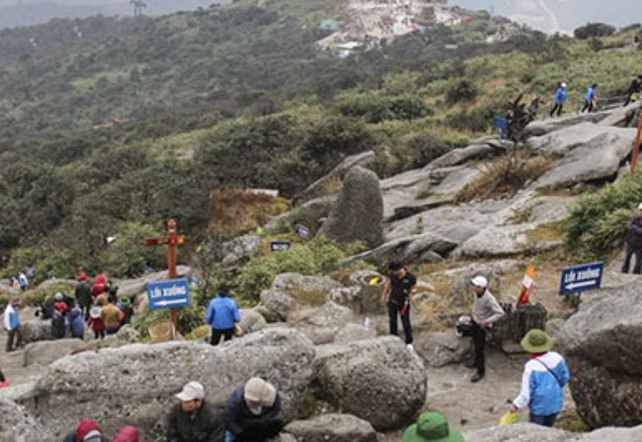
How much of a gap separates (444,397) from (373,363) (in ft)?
5.85

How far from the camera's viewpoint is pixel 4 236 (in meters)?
39.6

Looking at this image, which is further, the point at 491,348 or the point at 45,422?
the point at 491,348

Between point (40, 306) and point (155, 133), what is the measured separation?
5249 cm

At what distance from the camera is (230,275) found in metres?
19.0

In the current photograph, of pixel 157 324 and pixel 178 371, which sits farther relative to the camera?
pixel 157 324

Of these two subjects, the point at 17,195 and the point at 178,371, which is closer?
the point at 178,371

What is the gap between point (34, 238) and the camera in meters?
38.8

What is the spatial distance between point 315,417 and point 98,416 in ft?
8.47

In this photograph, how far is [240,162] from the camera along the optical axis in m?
34.2

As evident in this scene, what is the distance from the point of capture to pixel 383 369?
917 cm

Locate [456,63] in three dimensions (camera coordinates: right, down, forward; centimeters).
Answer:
(1209, -1396, 6275)

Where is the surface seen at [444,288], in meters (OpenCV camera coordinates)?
(2.66, 1.44, 14.91)

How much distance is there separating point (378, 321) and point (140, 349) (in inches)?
238

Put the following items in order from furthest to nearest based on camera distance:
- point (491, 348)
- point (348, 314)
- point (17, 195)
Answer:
point (17, 195), point (348, 314), point (491, 348)

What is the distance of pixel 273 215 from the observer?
26.5 meters

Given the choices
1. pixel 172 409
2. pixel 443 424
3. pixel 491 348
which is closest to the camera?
pixel 443 424

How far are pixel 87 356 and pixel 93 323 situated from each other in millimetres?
8672

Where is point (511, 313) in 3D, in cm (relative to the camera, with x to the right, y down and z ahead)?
(321, 156, 1165)

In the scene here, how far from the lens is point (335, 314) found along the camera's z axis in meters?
14.0

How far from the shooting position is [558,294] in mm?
13659

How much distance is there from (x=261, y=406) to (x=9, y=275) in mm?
31093

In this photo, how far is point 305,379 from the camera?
30.0 feet
